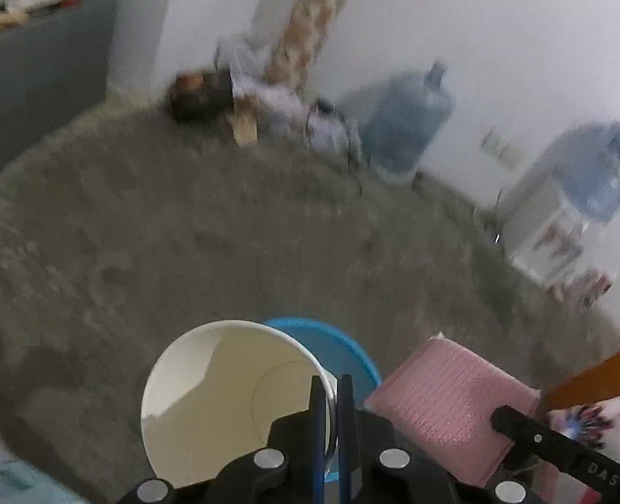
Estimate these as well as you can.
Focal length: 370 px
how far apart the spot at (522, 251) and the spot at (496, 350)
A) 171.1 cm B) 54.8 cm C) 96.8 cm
B)
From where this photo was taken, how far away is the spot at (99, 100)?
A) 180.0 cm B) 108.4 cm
B)
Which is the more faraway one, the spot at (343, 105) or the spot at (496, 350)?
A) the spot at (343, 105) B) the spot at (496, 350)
A)
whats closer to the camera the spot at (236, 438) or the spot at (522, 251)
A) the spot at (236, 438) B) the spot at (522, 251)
A)
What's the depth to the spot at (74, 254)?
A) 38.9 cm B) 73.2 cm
B)
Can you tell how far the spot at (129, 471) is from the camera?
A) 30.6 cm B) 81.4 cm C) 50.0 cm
C)
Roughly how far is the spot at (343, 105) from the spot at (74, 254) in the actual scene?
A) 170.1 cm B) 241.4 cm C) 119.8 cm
C)
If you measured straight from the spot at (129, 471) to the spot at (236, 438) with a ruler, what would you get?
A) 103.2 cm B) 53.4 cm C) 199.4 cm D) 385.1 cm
B)
